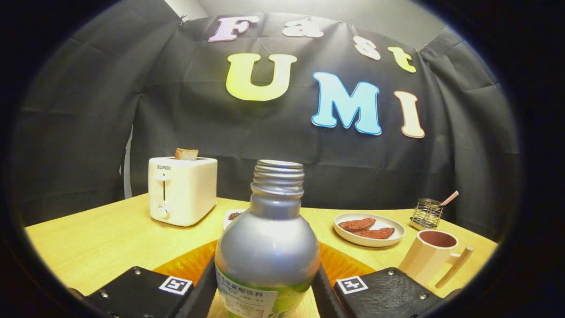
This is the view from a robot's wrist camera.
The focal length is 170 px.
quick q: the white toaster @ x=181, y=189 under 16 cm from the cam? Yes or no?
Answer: No
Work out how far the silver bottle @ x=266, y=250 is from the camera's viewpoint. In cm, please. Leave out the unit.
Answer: 7.4
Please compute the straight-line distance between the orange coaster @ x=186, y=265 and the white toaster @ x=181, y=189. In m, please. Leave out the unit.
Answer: 0.244
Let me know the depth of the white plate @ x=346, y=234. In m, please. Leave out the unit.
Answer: 0.331
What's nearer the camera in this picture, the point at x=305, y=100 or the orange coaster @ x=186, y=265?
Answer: orange coaster @ x=186, y=265
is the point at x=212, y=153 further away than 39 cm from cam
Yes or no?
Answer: Yes
